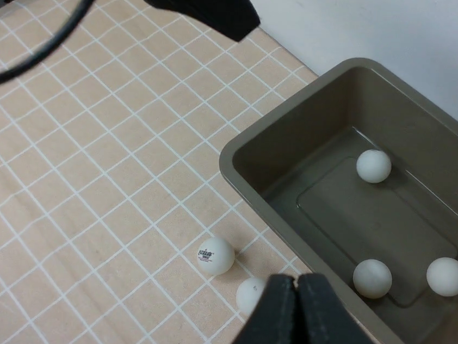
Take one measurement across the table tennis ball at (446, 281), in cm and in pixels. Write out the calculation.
Real size ~ 4.0 cm
Opposite edges: (446, 257), (446, 296)
Apparent size = 296 - 257 = 39 px
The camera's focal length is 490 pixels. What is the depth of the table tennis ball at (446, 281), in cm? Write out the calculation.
Distance from the camera = focal length * real size / apparent size = 490 * 4.0 / 39 = 50.3 cm
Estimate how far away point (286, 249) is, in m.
0.556
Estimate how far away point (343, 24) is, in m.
0.583
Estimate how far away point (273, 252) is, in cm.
55.4
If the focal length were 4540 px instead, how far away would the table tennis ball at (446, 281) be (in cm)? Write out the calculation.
Distance from the camera = focal length * real size / apparent size = 4540 * 4.0 / 39 = 465.6 cm
